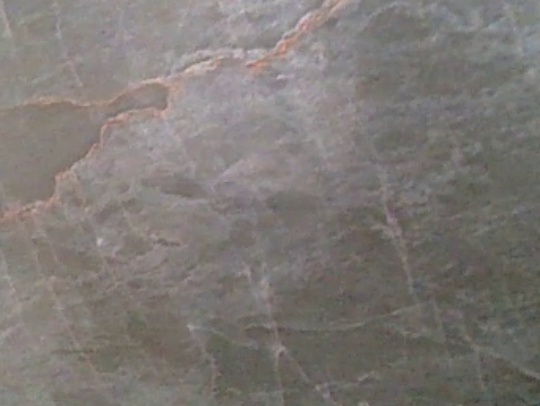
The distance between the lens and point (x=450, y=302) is 9.2cm.
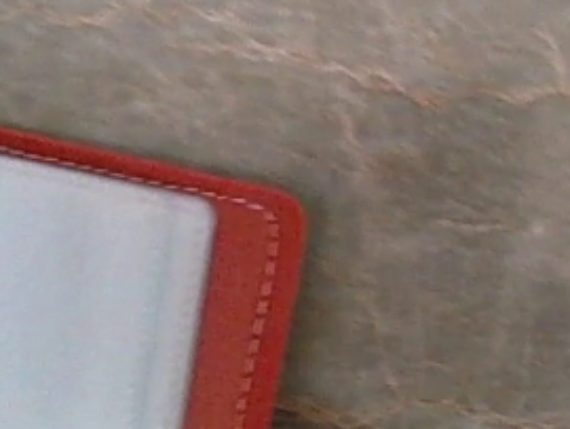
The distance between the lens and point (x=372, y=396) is 13.3cm.
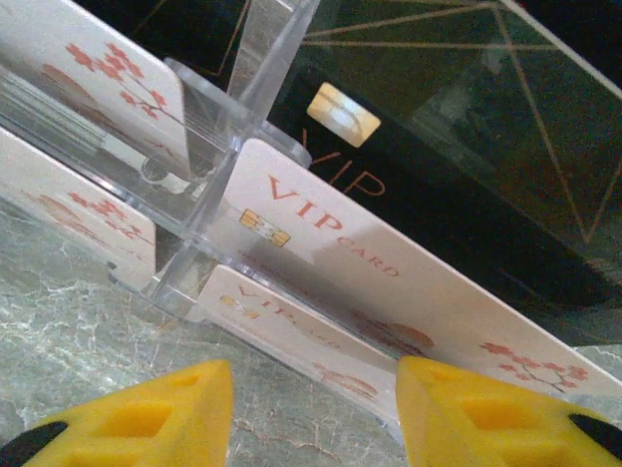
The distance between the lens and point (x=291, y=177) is 6.4cm.
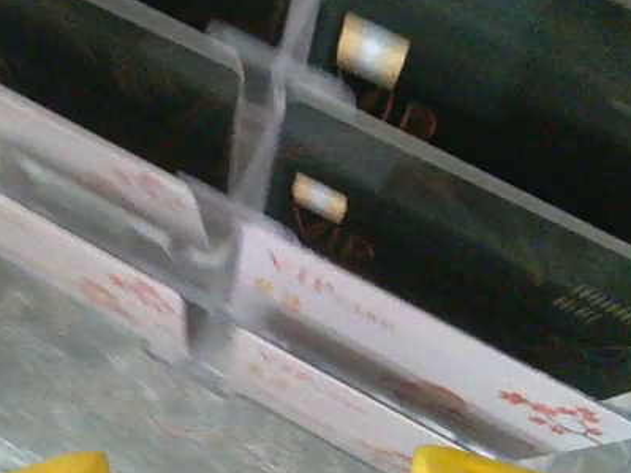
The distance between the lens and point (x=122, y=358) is 19.9cm.
